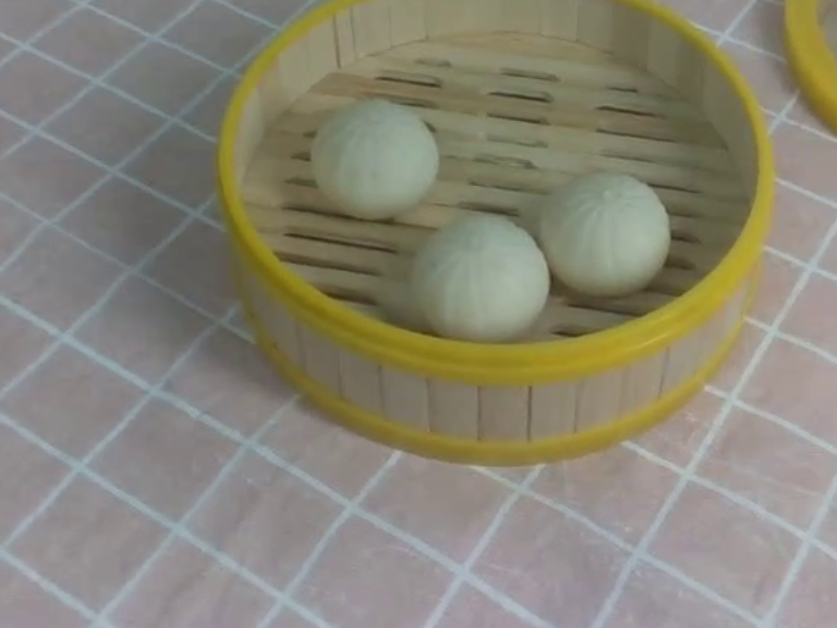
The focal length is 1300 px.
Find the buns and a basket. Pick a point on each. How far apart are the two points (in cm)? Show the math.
Buns: at (481, 278), depth ≈ 46.1 cm
Basket: at (493, 353), depth ≈ 44.5 cm
Offset in the image plane ≈ 2.5 cm
Depth offset = 46.1 - 44.5 = 1.6 cm
Distance = √(offset in the image plane² + depth offset²) = √(2.5² + 1.6²) = 3.0 cm
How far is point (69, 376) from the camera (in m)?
0.530
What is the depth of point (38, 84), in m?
0.655
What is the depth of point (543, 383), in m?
0.454
